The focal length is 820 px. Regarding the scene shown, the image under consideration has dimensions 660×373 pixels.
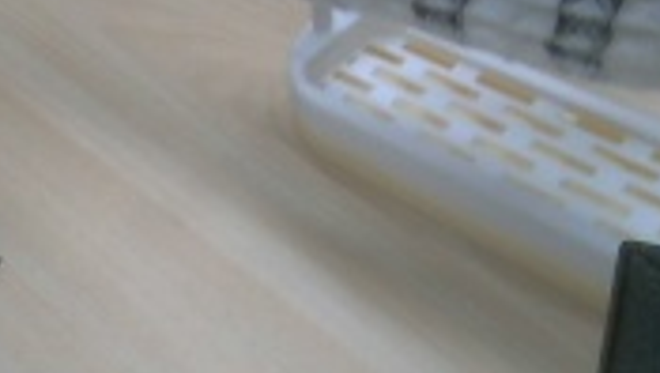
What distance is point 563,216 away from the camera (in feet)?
0.796

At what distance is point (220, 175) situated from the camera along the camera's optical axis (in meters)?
0.291

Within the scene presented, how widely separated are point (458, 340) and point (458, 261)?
29 millimetres

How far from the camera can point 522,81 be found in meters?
0.299

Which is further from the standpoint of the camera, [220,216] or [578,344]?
[220,216]

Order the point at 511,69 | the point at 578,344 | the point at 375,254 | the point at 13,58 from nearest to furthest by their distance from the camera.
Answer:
the point at 578,344, the point at 375,254, the point at 511,69, the point at 13,58

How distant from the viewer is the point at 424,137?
10.36 inches

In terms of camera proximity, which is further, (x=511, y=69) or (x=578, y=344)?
(x=511, y=69)

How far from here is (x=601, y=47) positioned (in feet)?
0.689

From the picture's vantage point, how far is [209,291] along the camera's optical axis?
0.258 m

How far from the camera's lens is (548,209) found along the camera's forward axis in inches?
9.62

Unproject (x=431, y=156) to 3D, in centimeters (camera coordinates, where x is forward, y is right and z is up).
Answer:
(25.9, 3.0, 0.9)

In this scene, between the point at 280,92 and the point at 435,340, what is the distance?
0.121 m

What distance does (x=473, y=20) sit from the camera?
220 mm

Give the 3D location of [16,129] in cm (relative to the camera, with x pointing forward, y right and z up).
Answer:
(31.1, -12.3, 2.3)

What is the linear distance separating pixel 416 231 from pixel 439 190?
0.017 metres

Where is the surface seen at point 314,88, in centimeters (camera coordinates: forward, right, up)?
(28.1, -0.6, 3.3)

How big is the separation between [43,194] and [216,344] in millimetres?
93

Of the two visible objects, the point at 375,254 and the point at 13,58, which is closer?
the point at 375,254

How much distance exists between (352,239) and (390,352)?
0.043 metres

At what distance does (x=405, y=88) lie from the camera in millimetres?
299

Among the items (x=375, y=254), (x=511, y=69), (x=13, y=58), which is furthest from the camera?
(x=13, y=58)
